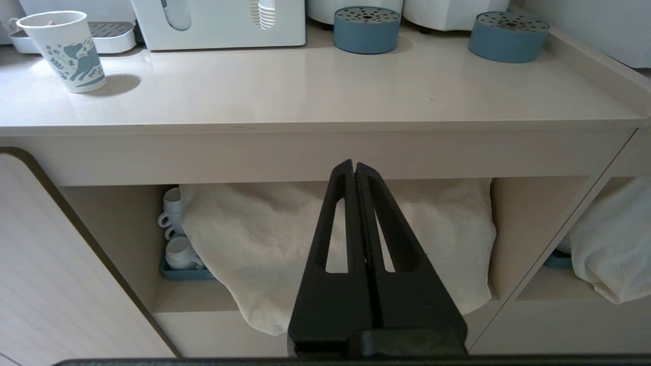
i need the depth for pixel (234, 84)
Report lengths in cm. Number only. 49
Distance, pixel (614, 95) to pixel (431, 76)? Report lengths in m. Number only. 0.25
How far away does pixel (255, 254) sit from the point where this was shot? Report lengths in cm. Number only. 73
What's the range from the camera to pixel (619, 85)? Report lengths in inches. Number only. 18
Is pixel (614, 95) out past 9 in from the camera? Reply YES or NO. YES
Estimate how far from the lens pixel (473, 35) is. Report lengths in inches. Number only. 23
